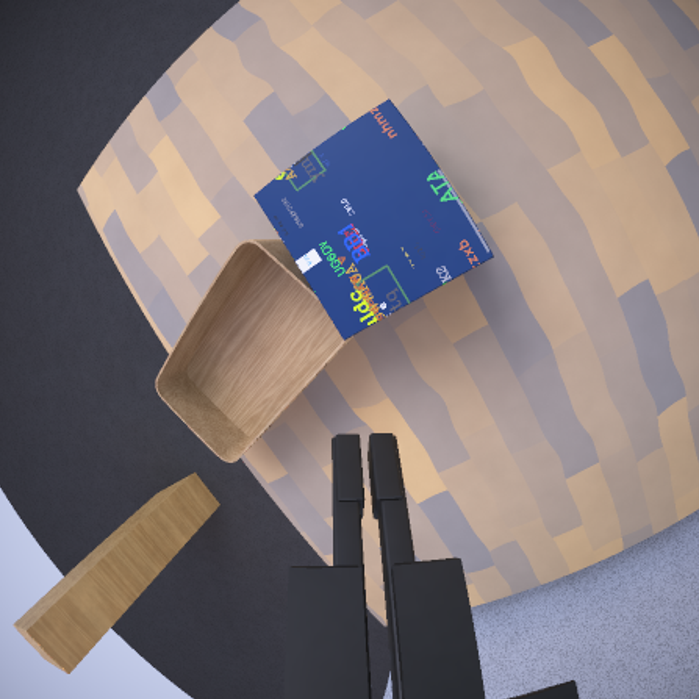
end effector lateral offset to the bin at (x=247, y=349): Left by 10 centimeters
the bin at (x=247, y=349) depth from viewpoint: 38 centimeters
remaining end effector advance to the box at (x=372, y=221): 16 centimeters
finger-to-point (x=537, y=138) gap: 29 centimeters
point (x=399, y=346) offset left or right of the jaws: Right by 5 centimeters
